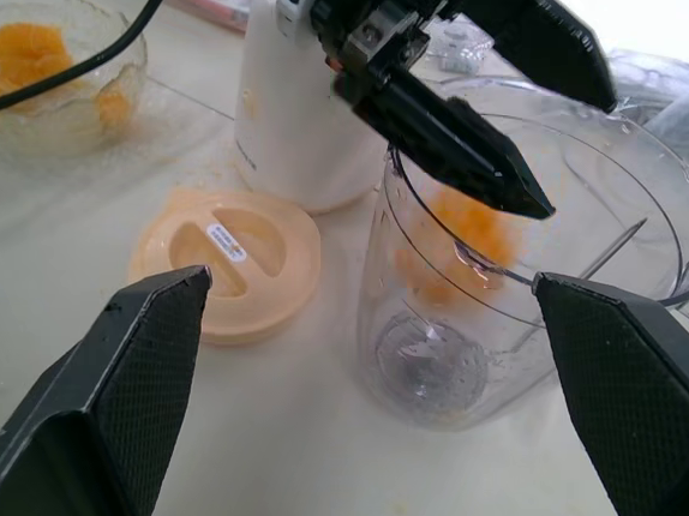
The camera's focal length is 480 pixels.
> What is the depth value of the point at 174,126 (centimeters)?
42.6 centimeters
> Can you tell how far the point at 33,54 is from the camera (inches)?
15.4 inches
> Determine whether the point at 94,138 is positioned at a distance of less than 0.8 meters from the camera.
yes
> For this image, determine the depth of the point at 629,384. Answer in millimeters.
71 millimeters
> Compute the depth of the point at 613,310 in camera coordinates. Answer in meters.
0.076 meters
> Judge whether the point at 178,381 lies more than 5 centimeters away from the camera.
yes
